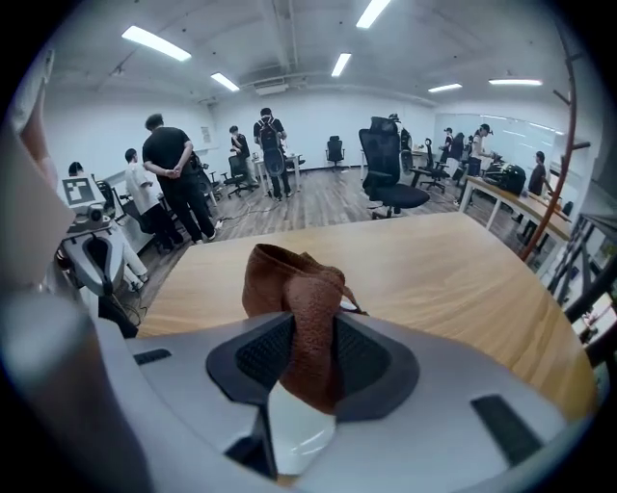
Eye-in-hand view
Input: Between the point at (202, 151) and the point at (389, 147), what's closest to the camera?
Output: the point at (389, 147)
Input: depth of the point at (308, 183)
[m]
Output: 3.65 m
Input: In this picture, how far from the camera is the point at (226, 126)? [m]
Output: 3.50 m
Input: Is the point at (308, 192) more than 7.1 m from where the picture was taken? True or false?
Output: false
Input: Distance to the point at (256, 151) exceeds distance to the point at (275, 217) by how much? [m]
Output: 1.78 m
